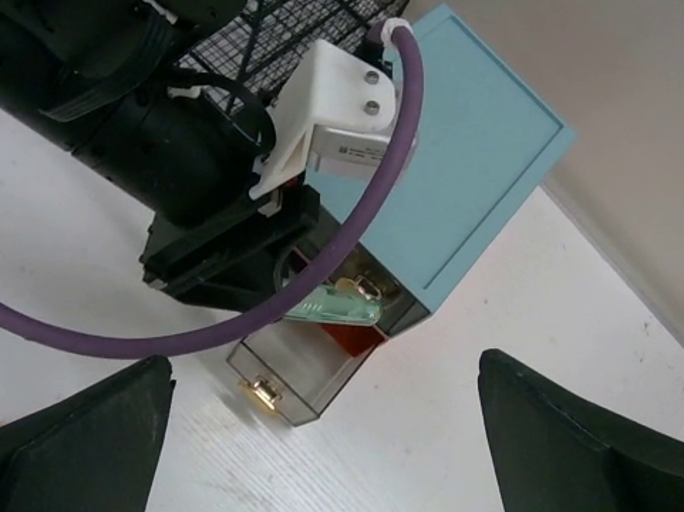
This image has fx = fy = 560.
**Question:** I need the actual distance from the spot at (194, 262) to the spot at (87, 214), not the on-screen one.
A: 111mm B: 1000mm C: 230mm D: 480mm
**Answer:** C: 230mm

**Question:** What's the z-distance of the spot at (226, 66) from the camera?
A: 833mm B: 545mm
**Answer:** B: 545mm

**Question:** Straight-line distance, the spot at (233, 411) to the spot at (111, 327)?
A: 116mm B: 390mm C: 63mm D: 212mm
**Answer:** A: 116mm

**Question:** I'd like the distance from the camera to the spot at (194, 262).
A: 280mm B: 157mm
**Answer:** A: 280mm

**Question:** Which one is closer to the lens, the spot at (233, 411) or the spot at (642, 387), in this image?
A: the spot at (642, 387) B: the spot at (233, 411)
**Answer:** B: the spot at (233, 411)

**Question:** In this picture, how far from the camera is the spot at (87, 214)?
A: 98mm B: 1007mm C: 462mm D: 212mm
**Answer:** C: 462mm

**Question:** Depth of the spot at (276, 288) from the viewer?
A: 494mm B: 307mm
**Answer:** B: 307mm

